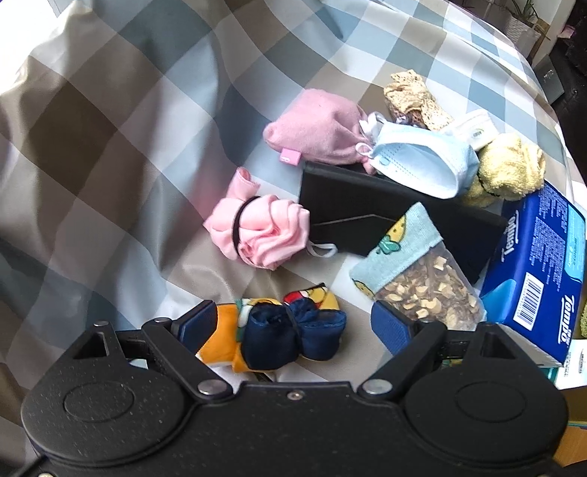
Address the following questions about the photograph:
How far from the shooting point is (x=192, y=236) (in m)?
0.223

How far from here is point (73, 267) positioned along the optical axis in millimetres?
164

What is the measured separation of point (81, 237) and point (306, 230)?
6.71 inches

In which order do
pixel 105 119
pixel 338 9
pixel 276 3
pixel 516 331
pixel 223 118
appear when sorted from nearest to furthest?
pixel 516 331 → pixel 105 119 → pixel 223 118 → pixel 276 3 → pixel 338 9

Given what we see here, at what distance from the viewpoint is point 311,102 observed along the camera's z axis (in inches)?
8.74

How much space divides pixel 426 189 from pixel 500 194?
0.318 ft

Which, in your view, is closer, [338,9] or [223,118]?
[223,118]

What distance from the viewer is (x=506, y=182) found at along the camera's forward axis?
0.169 m

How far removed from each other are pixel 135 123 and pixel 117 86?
3.6 cm

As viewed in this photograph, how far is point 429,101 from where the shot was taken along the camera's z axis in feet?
0.811

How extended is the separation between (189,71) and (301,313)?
0.692 feet

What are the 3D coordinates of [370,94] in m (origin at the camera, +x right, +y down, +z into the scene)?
(0.090, -0.168, 0.288)

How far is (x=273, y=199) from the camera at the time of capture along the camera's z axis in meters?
0.193

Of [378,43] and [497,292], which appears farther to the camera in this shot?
[378,43]

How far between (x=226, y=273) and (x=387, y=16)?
410 millimetres

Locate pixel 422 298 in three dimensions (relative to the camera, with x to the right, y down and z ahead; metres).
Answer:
(0.085, 0.039, 0.167)

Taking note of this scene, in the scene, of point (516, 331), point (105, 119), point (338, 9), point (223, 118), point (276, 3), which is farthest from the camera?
point (338, 9)

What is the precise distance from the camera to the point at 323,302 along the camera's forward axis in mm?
185

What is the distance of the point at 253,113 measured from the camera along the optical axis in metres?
0.262

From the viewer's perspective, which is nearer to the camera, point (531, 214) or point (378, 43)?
point (531, 214)

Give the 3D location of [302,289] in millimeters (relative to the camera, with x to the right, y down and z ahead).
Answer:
(6, 36, 195)

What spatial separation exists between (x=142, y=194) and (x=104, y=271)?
0.241 ft

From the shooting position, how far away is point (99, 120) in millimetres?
157
